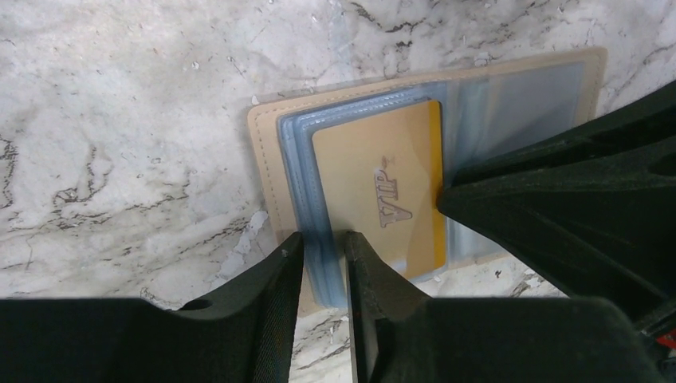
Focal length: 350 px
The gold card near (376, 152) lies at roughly six inches from the camera.
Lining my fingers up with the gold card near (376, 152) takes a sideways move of one inch to the right.
